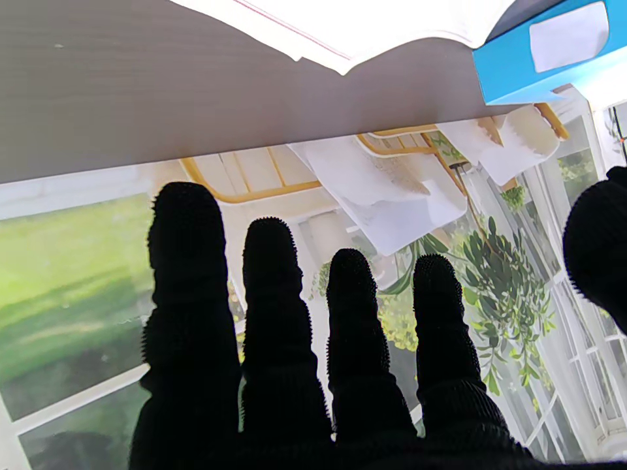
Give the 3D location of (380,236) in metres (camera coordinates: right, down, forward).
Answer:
(0.110, 0.002, 0.571)

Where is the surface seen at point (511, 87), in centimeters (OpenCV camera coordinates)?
(19.1, -14.3, 32.6)

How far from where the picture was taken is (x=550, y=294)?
2.635 ft

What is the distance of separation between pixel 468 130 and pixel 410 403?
0.668 m

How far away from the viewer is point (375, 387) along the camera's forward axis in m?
0.106

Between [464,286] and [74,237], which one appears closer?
[74,237]

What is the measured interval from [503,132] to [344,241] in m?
0.718

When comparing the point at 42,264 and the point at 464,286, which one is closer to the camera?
the point at 42,264

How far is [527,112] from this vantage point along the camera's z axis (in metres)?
0.987

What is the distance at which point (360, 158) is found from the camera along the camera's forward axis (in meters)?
0.614

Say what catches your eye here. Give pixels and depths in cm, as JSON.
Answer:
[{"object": "white label", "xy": [567, 36], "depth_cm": 28.0}]

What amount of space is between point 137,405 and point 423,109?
22.32 inches

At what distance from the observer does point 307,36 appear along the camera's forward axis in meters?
0.231

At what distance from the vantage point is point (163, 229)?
92mm

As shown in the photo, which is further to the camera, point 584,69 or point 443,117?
point 443,117

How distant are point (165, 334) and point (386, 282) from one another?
0.484 m

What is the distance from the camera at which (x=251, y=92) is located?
1.018ft

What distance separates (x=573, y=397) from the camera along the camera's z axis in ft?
2.319
